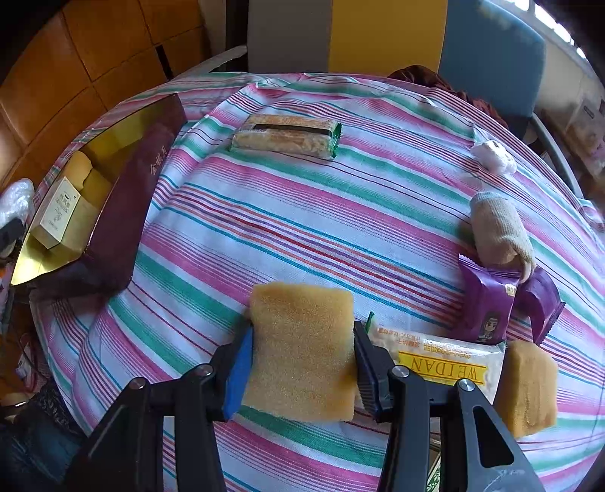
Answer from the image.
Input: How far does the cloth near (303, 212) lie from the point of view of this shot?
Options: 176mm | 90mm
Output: 176mm
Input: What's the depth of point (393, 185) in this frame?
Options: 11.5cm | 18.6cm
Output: 18.6cm
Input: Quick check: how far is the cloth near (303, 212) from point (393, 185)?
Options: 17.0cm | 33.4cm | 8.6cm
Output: 8.6cm
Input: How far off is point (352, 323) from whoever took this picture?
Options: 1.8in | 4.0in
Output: 4.0in
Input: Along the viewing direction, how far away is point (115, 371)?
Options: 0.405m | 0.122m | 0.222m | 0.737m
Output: 0.122m
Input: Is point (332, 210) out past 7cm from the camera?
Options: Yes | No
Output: Yes
